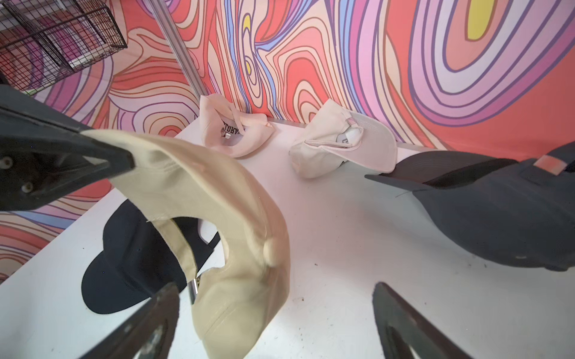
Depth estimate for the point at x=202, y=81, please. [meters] 0.744 meters
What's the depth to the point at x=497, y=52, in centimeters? 29.7 centimeters
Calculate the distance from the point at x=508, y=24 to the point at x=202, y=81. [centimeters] 76.9 centimeters
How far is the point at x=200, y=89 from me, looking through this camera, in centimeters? 75.6 centimeters
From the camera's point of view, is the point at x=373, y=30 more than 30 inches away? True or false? false
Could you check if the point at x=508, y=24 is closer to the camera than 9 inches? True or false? false
